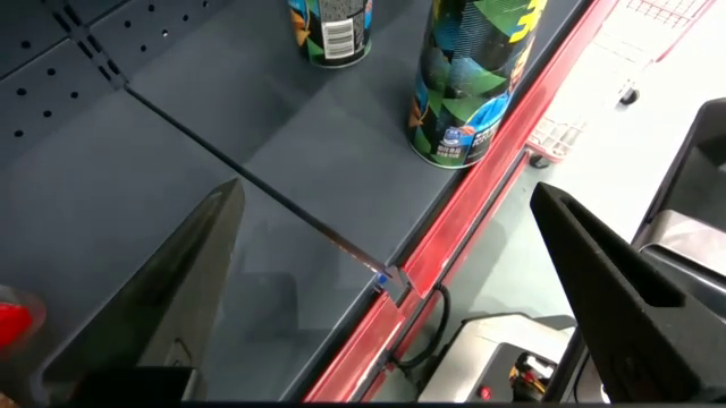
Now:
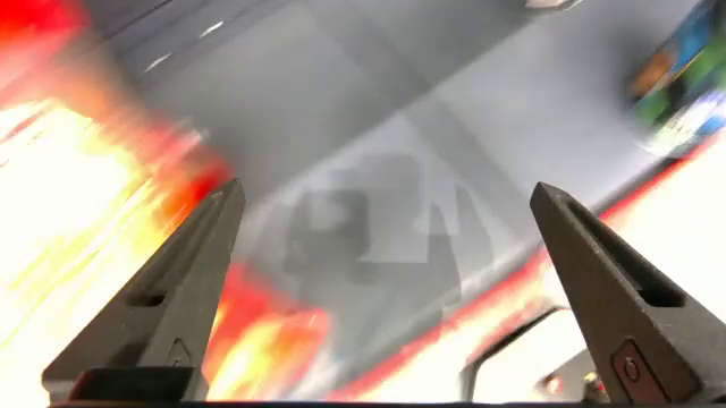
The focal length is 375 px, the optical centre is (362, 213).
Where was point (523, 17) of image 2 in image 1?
[311, 86]
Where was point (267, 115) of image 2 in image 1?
[64, 239]
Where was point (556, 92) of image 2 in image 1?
[355, 145]
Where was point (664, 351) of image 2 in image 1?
on the gripper
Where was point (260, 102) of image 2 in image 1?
[54, 227]
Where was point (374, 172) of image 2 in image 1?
hidden
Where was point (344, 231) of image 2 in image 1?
hidden
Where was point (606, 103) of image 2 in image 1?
[398, 145]
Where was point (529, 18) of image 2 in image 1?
[316, 86]
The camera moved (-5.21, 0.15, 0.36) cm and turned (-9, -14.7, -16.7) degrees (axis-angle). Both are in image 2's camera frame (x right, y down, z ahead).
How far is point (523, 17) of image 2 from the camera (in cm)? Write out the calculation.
Match in image 1: (311, 86)
Lens distortion: small
Corrected for the turn = (311, 86) rotated by (9, 14.7, 16.7) degrees = (458, 19)
Parallax in x = 458 - 523 = -65 px
Pixels from centre = 458 - 362 = 96 px
Depth = (focal length * move right - pixels from centre * move ahead) / parallax = (375 * (-5.21) - 96 * 0.36) / (-65) = (-1953.75 - 34.56) / (-65) = -1988.31 / (-65) = 30.6 cm
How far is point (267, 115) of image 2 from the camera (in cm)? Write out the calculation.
Match in image 1: (64, 239)
Lens distortion: small
Corrected for the turn = (64, 239) rotated by (9, 14.7, 16.7) degrees = (205, 118)
Parallax in x = 205 - 267 = -62 px
Pixels from centre = 205 - 362 = -157 px
Depth = (focal length * move right - pixels from centre * move ahead) / parallax = (375 * (-5.21) - (-157) * 0.36) / (-62) = (-1953.75 - (-56.52)) / (-62) = -1897.23 / (-62) = 30.6 cm
